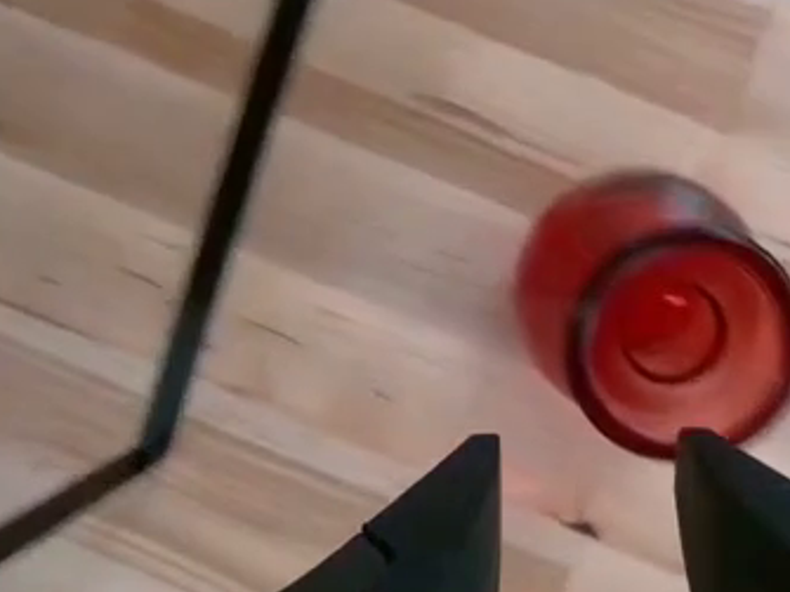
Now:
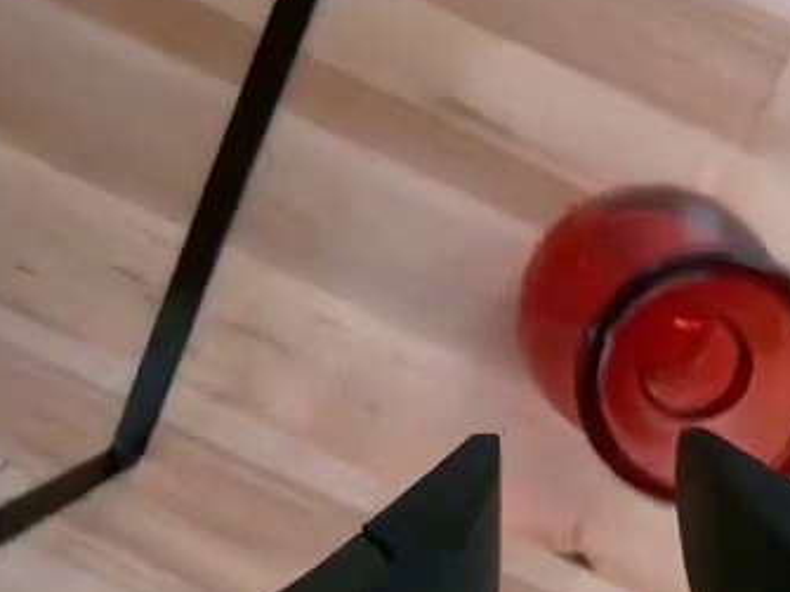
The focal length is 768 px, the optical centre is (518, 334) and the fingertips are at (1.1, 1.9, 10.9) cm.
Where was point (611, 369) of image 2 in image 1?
[597, 341]
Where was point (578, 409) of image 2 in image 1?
[569, 380]
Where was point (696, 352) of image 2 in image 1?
[686, 326]
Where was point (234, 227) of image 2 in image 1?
[241, 230]
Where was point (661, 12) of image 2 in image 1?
[639, 7]
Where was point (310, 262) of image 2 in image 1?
[316, 260]
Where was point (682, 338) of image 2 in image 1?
[673, 313]
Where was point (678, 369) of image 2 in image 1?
[666, 341]
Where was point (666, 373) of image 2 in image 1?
[656, 346]
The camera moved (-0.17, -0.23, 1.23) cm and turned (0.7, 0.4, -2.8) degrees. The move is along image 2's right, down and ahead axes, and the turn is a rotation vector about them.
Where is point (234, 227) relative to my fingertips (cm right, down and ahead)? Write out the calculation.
Match in image 1: (241, 230)
Lens distortion: small
Without the rotation = (241, 230) rotated by (-0.7, -0.4, 2.8) degrees = (241, 226)
Shift in x = 241 - 234 = 7 px, too small to triangulate
Depth ≈ 22.7 cm
Right of the camera = (x - centre x) * depth / focal length = (234 - 518) * 22.7 / 768 = -8.4 cm
Down from the camera = (y - centre y) * depth / focal length = (227 - 334) * 22.7 / 768 = -3.2 cm
From the fingertips = (right, down, depth) - fingertips = (-8.4, -3.2, 22.7) - (1.1, 1.9, 10.9) = (-9.5, -5.1, 11.8) cm
Between the fingers? no
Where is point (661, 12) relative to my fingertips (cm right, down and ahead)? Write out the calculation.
Match in image 1: (639, 7)
Lens distortion: small, but the parallax is too slight for a reliable depth
Depth ≈ 21.2 cm
Right of the camera = (x - centre x) * depth / focal length = (661 - 518) * 21.2 / 768 = 3.9 cm
Down from the camera = (y - centre y) * depth / focal length = (12 - 334) * 21.2 / 768 = -8.9 cm
From the fingertips = (right, down, depth) - fingertips = (3.9, -8.9, 21.2) - (1.1, 1.9, 10.9) = (2.8, -10.8, 10.3) cm
Between the fingers? no
